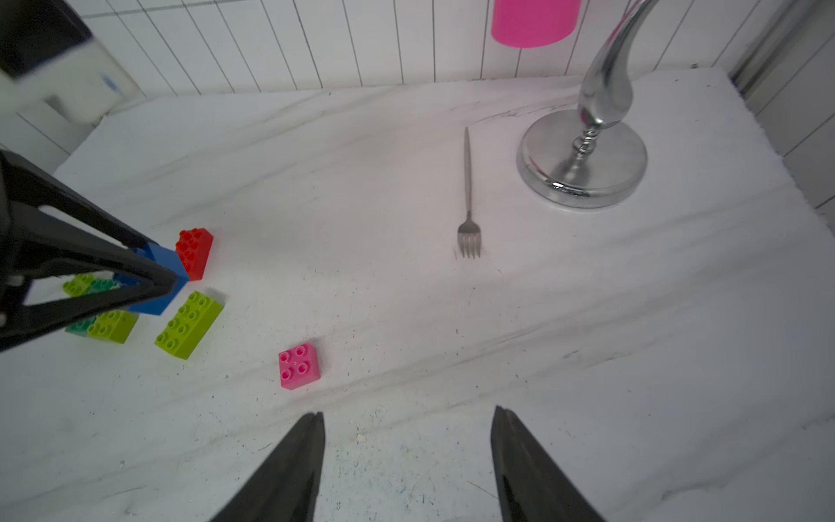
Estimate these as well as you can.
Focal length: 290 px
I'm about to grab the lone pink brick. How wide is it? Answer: Roughly 3.8 cm
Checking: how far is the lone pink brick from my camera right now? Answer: Roughly 28.0 cm
